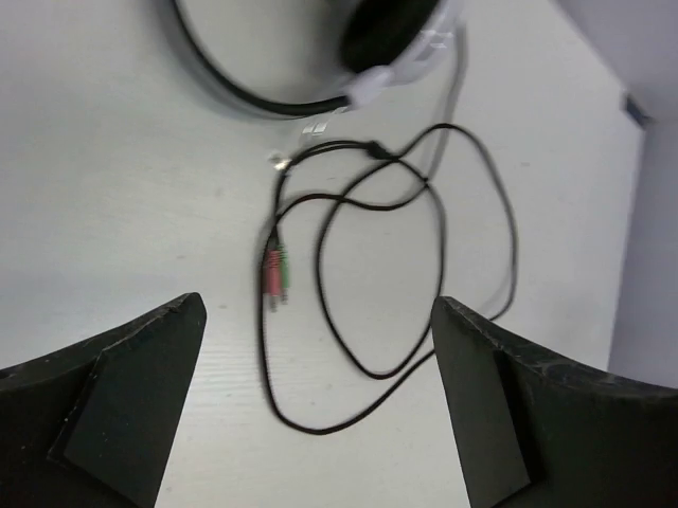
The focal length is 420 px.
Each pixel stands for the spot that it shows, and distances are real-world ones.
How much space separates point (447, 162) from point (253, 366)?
289 mm

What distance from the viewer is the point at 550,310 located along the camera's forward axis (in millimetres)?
603

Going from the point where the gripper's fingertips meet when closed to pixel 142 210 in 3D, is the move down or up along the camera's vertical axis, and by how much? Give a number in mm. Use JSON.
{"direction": "up", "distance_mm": 48}

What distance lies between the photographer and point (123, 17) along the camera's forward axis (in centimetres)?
25.3

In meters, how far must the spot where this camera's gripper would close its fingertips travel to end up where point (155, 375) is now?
0.058

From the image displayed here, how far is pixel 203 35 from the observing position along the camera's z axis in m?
0.283

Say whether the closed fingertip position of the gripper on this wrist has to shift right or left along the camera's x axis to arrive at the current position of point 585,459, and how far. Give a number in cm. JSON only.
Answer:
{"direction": "right", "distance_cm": 4.3}

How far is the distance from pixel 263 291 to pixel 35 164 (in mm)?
166

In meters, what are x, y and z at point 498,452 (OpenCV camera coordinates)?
(0.037, 0.043, 0.090)

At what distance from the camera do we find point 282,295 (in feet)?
1.094

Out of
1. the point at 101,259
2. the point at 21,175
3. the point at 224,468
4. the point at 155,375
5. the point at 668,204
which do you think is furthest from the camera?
the point at 668,204

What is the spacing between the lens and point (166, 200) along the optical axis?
0.275 metres

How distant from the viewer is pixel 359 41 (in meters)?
0.300

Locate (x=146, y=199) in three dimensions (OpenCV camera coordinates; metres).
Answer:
(-0.119, -0.038, 0.268)

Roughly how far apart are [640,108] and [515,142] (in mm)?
433

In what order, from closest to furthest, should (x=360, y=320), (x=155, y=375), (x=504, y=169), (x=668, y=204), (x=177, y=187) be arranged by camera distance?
(x=155, y=375), (x=177, y=187), (x=360, y=320), (x=504, y=169), (x=668, y=204)

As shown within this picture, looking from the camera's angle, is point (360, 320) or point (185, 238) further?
point (360, 320)

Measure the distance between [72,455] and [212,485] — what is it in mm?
268

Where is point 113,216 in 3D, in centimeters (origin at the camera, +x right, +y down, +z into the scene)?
(-13.5, -2.6, 25.7)

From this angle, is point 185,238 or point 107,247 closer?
point 107,247

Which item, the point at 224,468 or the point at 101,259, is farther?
the point at 224,468

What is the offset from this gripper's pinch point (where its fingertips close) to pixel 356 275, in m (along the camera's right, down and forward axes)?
(0.028, -0.001, 0.229)

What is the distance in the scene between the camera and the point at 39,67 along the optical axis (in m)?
0.230

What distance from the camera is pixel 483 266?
1.626ft

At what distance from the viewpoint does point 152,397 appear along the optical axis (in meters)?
0.111

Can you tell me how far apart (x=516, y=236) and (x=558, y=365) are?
493 mm

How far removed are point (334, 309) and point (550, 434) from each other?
29.9 centimetres
